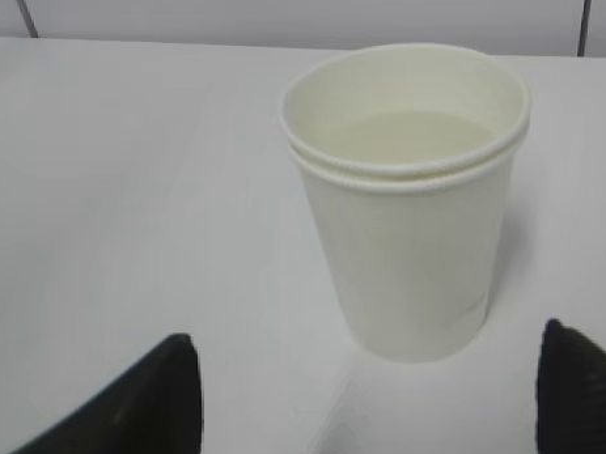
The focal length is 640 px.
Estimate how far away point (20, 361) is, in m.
0.237
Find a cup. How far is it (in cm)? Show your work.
Location: (405, 132)
Edge pixels: (384, 46), (477, 330)
Apparent span = sqrt((477 - 384)^2 + (330 - 46)^2) = 299 px
True span: about 10.0 cm
Depth = focal length * true span / apparent span = 640 * 10.0 / 299 = 21.4 cm
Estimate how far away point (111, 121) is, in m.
0.384
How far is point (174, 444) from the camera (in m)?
0.105
